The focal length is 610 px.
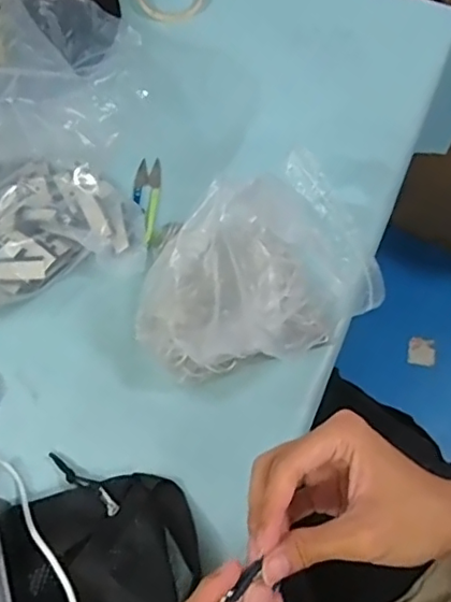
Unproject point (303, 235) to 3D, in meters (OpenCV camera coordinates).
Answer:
(0.075, -0.063, 0.583)

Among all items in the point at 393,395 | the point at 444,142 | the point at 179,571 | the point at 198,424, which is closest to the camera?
the point at 179,571

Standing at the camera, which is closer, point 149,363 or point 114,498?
point 114,498

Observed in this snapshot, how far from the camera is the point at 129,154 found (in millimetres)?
700

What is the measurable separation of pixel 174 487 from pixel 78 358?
0.156 metres

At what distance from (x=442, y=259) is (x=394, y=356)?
0.902 feet

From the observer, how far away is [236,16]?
792mm

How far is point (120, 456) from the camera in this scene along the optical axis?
54.9 centimetres

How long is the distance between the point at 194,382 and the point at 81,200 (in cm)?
22.1

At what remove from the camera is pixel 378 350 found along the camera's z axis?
1364mm

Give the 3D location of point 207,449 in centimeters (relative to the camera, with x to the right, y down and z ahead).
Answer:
(-1.5, 13.0, 54.5)

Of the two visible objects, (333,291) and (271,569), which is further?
(333,291)

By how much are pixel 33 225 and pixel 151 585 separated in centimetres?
34.5

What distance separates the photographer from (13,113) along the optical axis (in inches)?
22.88

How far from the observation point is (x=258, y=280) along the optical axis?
491mm

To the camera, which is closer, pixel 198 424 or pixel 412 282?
pixel 198 424

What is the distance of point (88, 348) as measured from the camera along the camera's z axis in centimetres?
60.0

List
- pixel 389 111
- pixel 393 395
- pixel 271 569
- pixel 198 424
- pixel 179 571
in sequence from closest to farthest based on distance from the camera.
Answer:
pixel 271 569
pixel 179 571
pixel 198 424
pixel 389 111
pixel 393 395

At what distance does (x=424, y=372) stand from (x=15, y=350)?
1.004 metres

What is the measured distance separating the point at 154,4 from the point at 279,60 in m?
0.195

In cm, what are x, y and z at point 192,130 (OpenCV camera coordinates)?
(-3.9, -20.8, 74.0)

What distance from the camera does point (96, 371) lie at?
1.935 feet

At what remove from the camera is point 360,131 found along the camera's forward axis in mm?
760
